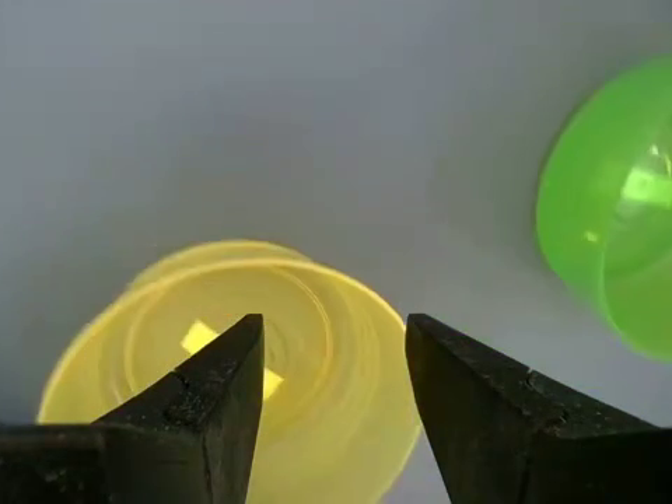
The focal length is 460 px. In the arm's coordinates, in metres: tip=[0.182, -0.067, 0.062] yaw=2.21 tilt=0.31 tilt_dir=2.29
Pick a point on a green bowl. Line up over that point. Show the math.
Green bowl: pixel (648, 210)
Where the gripper would land: (272, 259)
Offset right in the image ≈ 0.161 m
Offset up in the image ≈ 0.010 m
Image right, in the arm's axes = (cos(yaw), sin(yaw)) = (cos(2.21), sin(2.21)) = (-0.597, 0.803)
Image up, in the arm's axes = (-sin(yaw), cos(yaw)) = (-0.803, -0.597)
Move = offset right × image right + offset up × image up = 0.161 × (-0.597, 0.803) + 0.010 × (-0.803, -0.597) = (-0.104, 0.123) m
Target = tip + move = (0.182, -0.067) + (-0.104, 0.123) = (0.078, 0.056) m
Distance to move = √((-0.104)² + 0.123²) = 0.161 m
Lined up already (within 0.02 m)? 0.161 ≥ 0.02, so no
